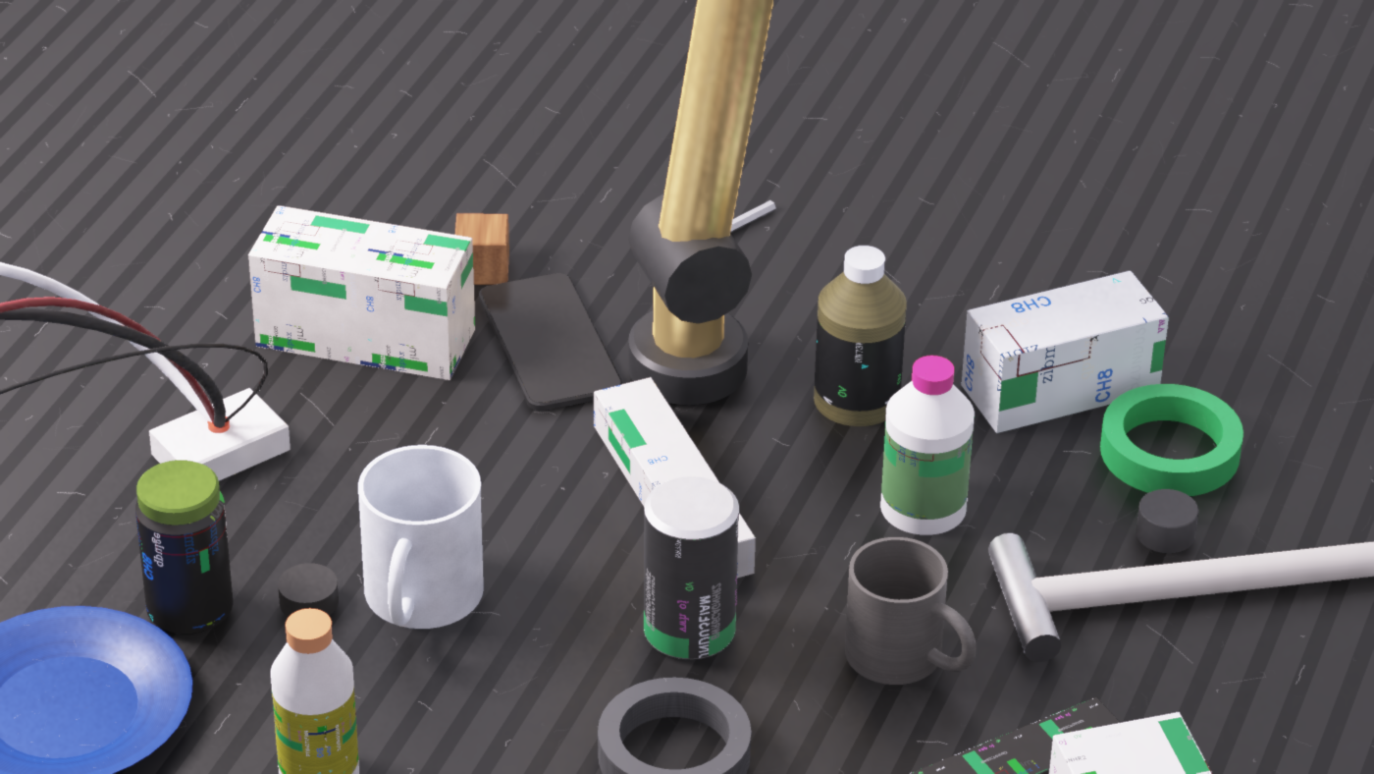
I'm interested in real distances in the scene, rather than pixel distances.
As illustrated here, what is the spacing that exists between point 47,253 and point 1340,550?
3.503ft

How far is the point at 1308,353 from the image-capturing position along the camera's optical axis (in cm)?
282.8

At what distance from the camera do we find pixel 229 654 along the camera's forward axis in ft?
8.338

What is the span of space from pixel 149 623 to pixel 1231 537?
79.8 centimetres

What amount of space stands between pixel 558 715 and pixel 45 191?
0.763 meters

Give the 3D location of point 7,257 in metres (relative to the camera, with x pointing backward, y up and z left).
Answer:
(-2.903, 0.105, 0.553)

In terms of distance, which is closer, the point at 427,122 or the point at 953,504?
the point at 953,504

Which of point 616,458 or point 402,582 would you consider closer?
point 402,582

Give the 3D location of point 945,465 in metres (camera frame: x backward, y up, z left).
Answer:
(-2.612, -0.057, -0.189)

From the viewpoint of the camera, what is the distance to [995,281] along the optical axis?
2896 millimetres

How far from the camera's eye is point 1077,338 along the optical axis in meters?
2.717

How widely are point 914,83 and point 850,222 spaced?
0.215 m

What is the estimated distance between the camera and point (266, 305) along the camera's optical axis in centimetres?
278.7

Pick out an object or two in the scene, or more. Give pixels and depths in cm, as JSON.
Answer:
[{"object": "can", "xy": [690, 567], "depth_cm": 248.3}]

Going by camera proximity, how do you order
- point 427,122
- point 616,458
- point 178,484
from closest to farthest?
point 178,484
point 616,458
point 427,122

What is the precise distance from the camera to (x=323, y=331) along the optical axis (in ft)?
9.147

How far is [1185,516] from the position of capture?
263.2 centimetres

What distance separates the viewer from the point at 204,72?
122.69 inches
